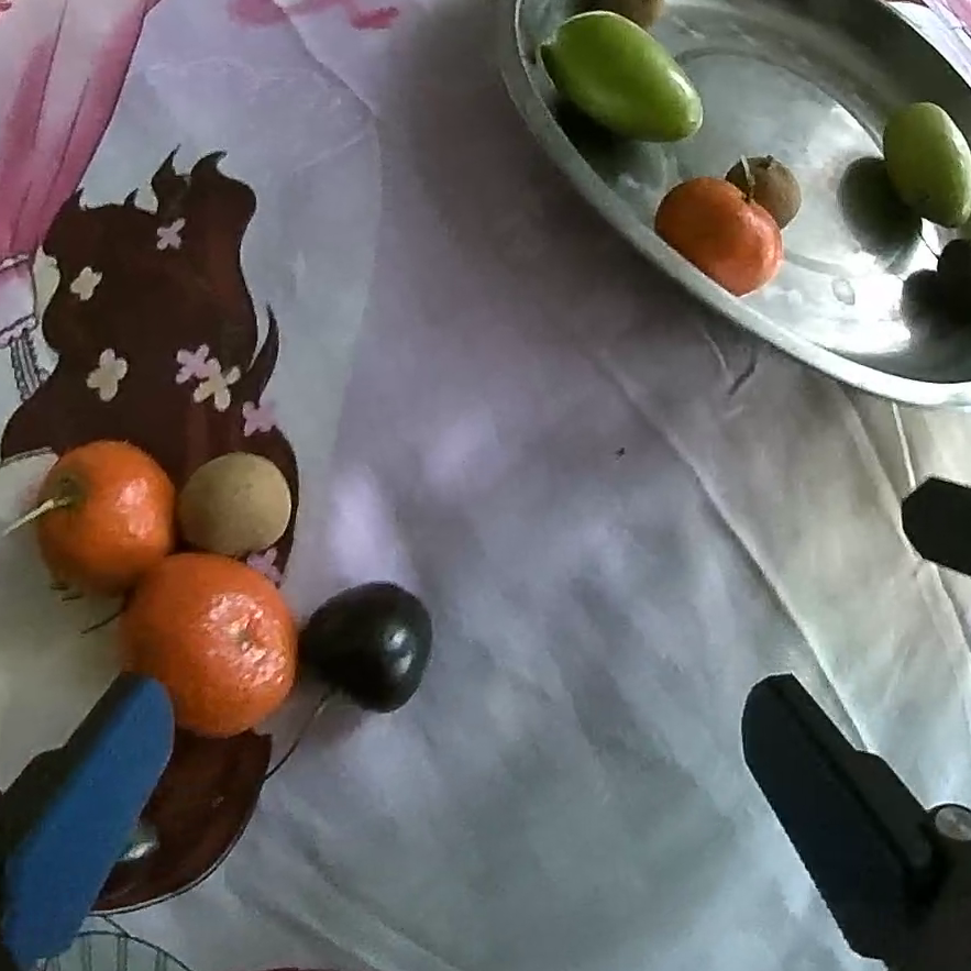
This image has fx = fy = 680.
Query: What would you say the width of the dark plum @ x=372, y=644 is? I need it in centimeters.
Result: 2.9 cm
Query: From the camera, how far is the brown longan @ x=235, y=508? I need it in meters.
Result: 0.152 m
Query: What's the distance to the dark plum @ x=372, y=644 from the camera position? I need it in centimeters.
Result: 14.7 cm
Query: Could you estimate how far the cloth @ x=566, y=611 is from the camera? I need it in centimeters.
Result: 16.7 cm
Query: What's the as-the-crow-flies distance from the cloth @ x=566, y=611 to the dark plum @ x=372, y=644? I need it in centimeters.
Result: 5.1 cm
